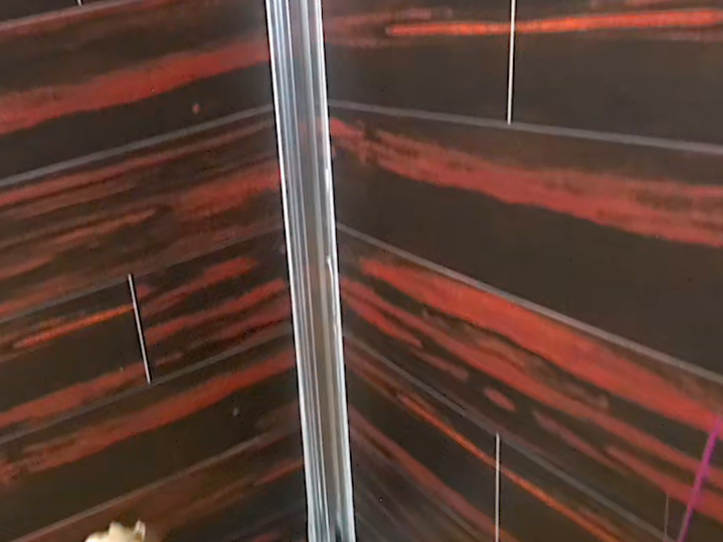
- What's nearer the camera in this picture, pixel (226,497) or pixel (544,294)?
- Pixel (544,294).
- Who's closer to the camera, pixel (199,331) or pixel (444,230)?
- Pixel (444,230).
- Give me the depth of pixel (26,300). (in centimetres)
- 56.5 centimeters.
- what's the real distance pixel (456,229) to pixel (544,294)
(in centimetres)
- 8.4 centimeters.
- the depth at pixel (407,280)? (in centimetres)
- 64.2 centimeters.
- Tell me the distance from the viewpoint to pixel (456,229). (in centimetres)
- 57.6 centimeters.
